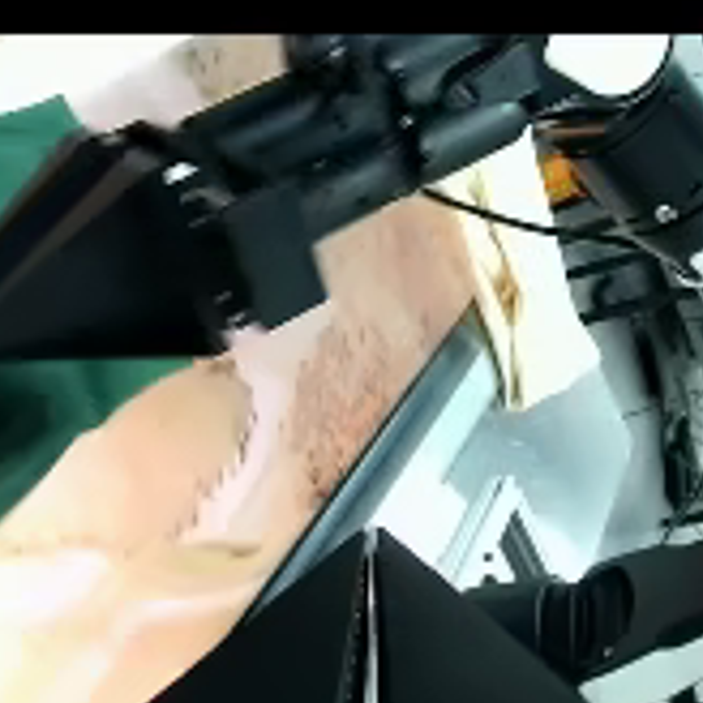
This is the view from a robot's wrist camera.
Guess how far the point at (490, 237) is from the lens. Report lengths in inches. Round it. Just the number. 39
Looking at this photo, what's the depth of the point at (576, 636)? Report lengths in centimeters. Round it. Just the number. 71
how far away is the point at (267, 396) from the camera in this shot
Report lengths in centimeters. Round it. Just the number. 70
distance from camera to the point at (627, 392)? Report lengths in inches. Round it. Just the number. 127
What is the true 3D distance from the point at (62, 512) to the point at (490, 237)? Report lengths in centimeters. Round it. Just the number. 57
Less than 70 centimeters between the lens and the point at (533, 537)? Nope
